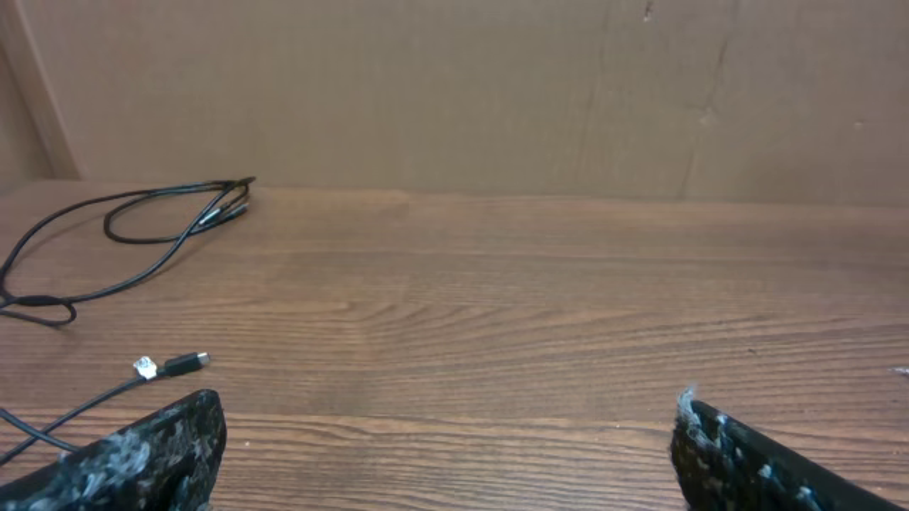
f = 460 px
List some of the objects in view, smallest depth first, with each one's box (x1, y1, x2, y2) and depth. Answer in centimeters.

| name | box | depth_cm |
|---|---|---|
| black USB cable | [0, 352, 210, 467] | 31.9 |
| black USB cable | [0, 177, 256, 326] | 54.6 |

